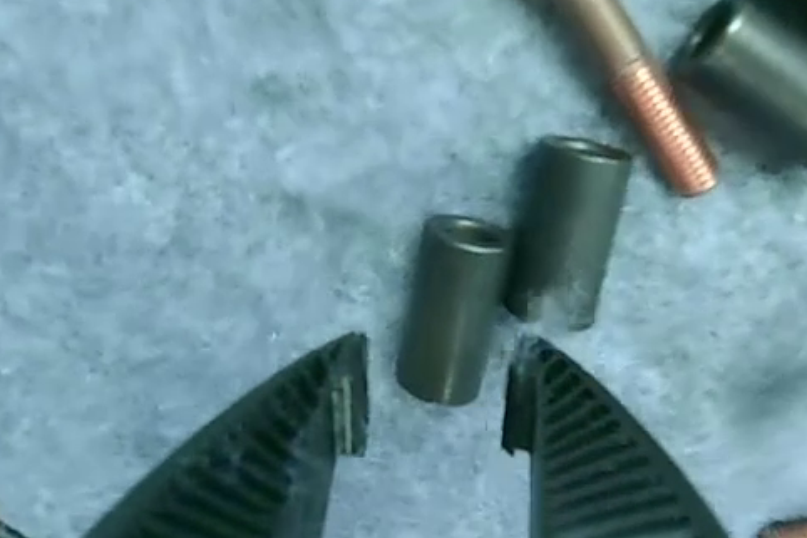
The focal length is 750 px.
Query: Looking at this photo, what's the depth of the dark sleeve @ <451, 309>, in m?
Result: 0.141 meters
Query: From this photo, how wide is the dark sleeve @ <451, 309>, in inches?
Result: 0.7 inches
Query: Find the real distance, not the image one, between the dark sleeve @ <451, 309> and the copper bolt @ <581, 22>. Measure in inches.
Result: 2.2 inches
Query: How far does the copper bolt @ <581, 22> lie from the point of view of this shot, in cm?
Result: 13.2 centimeters
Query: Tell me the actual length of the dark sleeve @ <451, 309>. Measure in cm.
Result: 3.6 centimeters
